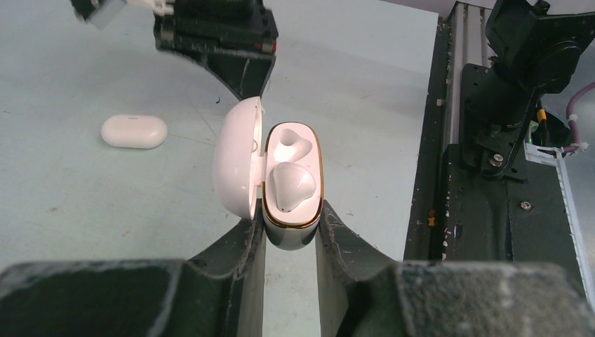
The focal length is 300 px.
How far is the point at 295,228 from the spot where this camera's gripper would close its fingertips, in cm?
4.6

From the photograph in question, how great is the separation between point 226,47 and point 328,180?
0.527ft

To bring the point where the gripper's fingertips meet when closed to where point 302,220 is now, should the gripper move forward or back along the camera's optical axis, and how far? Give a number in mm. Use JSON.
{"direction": "back", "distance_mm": 45}

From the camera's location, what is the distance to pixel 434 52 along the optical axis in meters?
0.485

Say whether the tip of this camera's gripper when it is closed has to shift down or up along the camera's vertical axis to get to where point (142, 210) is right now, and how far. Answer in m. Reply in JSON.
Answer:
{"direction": "down", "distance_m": 0.022}

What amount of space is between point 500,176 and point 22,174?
49.4 centimetres

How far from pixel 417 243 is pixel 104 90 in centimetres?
41.1

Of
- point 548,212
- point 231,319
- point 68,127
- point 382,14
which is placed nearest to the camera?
point 231,319

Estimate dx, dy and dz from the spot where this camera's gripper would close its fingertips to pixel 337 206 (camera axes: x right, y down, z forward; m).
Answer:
(0.040, 0.019, 0.150)

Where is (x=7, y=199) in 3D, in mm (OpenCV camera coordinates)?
(-279, 28, 285)

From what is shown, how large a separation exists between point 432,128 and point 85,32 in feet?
1.718

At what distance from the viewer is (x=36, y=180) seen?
0.298 meters

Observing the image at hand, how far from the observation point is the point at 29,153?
31.7cm

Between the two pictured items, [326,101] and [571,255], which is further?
[326,101]

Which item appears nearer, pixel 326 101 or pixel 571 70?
pixel 571 70

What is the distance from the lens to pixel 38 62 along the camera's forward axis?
405 millimetres

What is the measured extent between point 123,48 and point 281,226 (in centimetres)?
45.8

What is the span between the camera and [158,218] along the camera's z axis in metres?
0.281

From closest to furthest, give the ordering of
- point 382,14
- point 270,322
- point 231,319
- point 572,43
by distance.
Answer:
1. point 231,319
2. point 270,322
3. point 572,43
4. point 382,14

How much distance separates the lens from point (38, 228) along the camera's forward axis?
26.9 centimetres

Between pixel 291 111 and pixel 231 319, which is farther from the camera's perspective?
pixel 291 111

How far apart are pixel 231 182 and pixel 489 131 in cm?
35.6

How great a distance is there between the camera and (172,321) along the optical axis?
0.040m

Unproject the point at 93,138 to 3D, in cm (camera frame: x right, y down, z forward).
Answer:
(-23.0, -3.4, 33.3)

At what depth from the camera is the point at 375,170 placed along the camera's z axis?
1.078ft

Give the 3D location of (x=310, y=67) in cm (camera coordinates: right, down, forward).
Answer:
(1.5, -14.5, 43.1)

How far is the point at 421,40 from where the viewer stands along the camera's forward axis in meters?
0.492
